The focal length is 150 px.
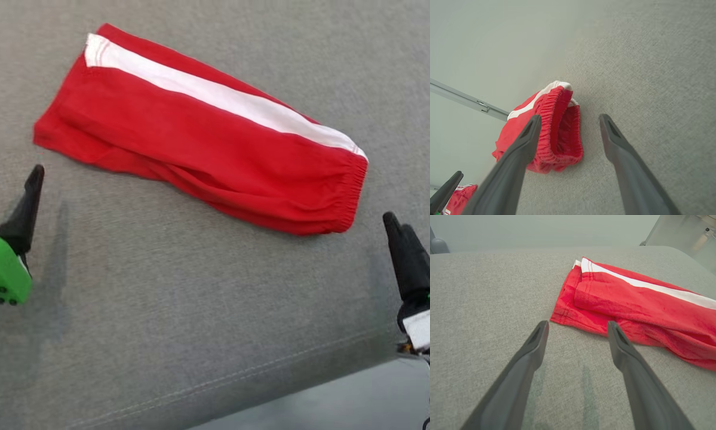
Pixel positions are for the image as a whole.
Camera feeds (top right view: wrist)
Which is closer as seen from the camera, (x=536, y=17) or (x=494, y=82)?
(x=536, y=17)

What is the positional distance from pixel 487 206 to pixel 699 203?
4.83 inches

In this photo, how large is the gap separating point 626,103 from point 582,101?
2.57 inches

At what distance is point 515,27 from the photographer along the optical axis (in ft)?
1.94

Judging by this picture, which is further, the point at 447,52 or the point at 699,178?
the point at 447,52

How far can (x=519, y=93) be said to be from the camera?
76.1cm

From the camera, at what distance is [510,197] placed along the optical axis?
5.9 cm

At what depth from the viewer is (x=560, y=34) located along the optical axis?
0.64 meters

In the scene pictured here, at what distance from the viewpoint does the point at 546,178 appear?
199mm

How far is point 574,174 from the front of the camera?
16.8 cm

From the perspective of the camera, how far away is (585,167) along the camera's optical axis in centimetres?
16.1

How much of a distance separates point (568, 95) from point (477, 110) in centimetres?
79.4

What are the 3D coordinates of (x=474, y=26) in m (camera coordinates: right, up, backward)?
(-0.396, 0.322, -0.553)

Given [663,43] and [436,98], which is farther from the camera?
[436,98]

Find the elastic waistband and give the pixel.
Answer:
(555,131)

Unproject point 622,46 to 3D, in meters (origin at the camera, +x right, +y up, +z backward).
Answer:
(0.062, 0.076, -0.187)

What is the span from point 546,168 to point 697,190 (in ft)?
0.41

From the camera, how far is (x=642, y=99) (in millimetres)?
139
